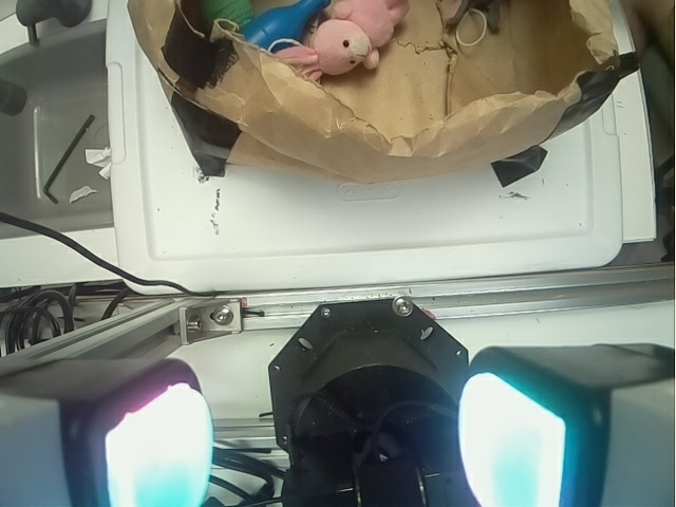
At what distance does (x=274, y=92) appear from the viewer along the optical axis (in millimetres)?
154

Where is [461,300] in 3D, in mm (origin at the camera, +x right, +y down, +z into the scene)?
(114, 35, 284)

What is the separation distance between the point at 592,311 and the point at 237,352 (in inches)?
11.95

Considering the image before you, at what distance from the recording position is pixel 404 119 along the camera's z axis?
28.3cm

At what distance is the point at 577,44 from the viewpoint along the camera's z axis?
0.169m

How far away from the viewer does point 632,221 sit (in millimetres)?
275

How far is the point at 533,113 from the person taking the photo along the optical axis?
0.518 feet

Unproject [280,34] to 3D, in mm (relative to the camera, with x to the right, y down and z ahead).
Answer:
(-30, -165, 250)

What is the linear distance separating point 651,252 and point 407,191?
0.722 feet

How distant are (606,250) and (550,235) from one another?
0.052m

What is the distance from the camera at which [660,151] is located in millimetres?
273

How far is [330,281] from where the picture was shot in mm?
291

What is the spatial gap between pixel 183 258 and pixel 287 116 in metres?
0.186

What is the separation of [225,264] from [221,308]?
37 millimetres

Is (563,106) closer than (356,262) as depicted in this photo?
Yes

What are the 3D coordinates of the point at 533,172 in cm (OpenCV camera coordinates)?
(17.5, -7.0, 28.0)

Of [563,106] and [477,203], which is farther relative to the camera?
[477,203]

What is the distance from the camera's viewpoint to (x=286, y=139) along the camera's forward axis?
170 millimetres

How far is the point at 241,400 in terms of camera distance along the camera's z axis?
0.298m

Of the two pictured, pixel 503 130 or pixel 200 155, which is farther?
pixel 200 155

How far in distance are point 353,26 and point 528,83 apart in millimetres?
152
